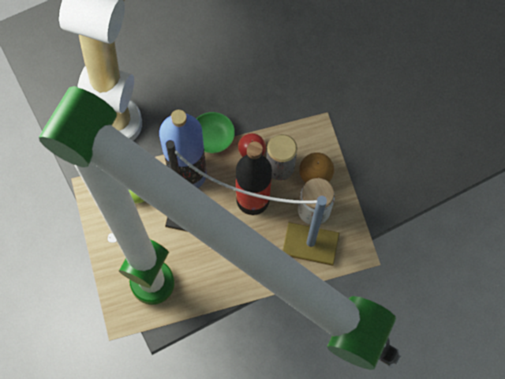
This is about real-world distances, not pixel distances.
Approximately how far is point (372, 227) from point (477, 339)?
2.772 ft

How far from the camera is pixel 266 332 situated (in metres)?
2.624

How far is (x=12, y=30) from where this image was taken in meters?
2.143

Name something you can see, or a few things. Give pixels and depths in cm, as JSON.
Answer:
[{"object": "can", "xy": [282, 156], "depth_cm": 190.1}, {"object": "bottle", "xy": [185, 144], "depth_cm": 177.1}]

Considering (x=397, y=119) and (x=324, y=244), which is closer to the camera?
(x=324, y=244)

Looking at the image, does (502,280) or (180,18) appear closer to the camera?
(180,18)

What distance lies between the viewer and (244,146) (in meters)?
1.983

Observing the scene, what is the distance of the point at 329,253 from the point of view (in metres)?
1.938

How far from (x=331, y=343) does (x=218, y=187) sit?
0.825 metres

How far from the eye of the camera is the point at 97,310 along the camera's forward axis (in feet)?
8.666

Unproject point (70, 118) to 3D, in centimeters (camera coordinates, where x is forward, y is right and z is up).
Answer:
(112.5, -23.5, 9.2)

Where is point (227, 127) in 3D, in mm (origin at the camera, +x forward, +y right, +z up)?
(2045, -58, 145)

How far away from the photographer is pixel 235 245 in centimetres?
118.3

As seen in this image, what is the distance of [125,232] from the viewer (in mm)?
1490

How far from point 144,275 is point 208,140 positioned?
0.447 m

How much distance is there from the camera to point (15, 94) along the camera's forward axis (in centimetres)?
288.7

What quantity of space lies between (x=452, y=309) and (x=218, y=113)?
3.507ft

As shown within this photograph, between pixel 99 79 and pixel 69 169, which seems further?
pixel 69 169
